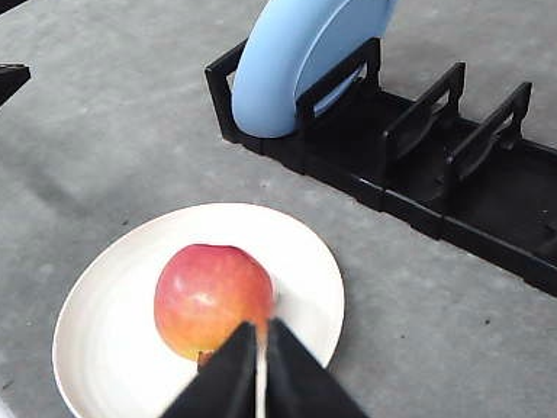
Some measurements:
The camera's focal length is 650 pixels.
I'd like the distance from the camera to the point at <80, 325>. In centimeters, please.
46.3 cm

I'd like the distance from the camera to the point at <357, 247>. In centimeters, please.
50.0 cm

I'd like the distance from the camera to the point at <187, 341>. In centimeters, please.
40.5 cm

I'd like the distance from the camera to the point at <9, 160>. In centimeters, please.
64.3 cm

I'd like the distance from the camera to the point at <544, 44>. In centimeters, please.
64.1 cm

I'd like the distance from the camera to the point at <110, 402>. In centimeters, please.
42.6 cm

